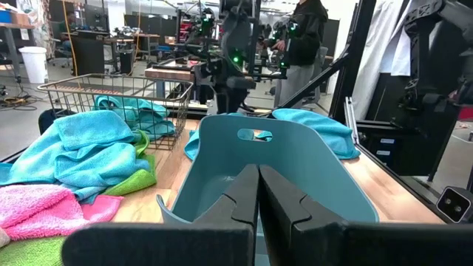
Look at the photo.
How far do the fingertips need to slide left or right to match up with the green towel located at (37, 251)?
Close to 21 centimetres to the left.
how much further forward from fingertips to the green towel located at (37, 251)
8 centimetres forward.
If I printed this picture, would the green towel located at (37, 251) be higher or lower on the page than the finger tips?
In the picture, the green towel located at (37, 251) appears lower than the finger tips.
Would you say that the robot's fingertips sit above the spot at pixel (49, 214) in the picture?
Yes.
